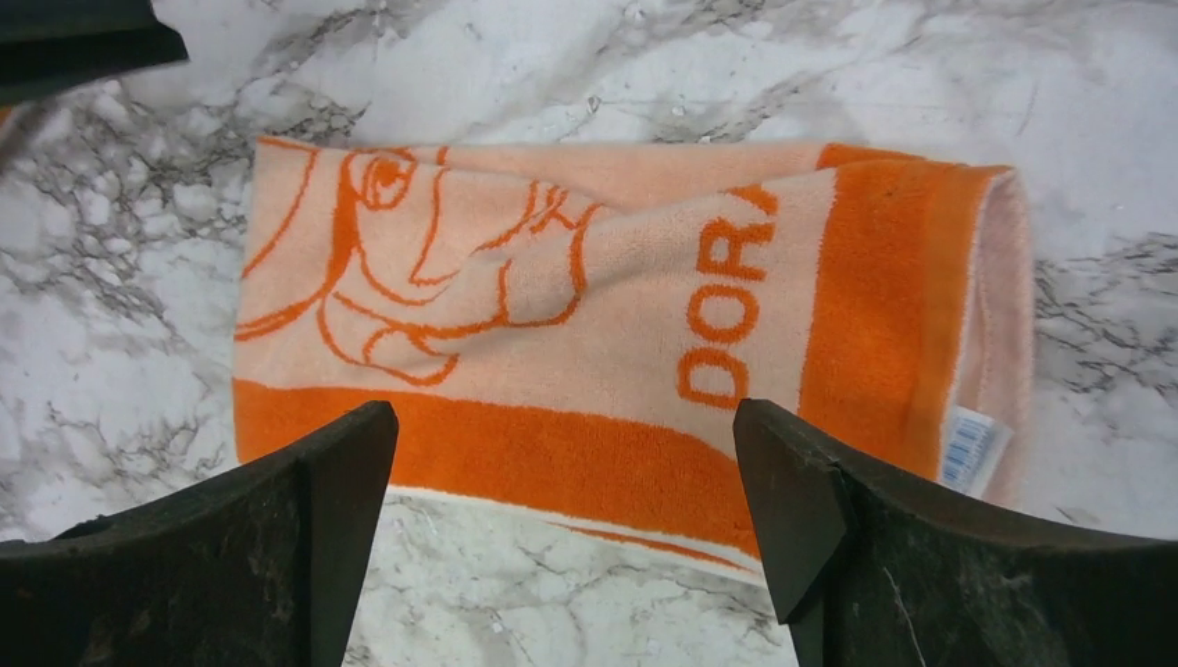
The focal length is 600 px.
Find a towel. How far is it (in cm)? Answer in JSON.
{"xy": [561, 295], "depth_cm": 25.0}
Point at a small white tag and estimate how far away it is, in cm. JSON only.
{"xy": [980, 437], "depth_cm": 20.8}
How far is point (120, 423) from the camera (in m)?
0.40
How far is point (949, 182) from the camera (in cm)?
19.6
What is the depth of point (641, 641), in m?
0.28
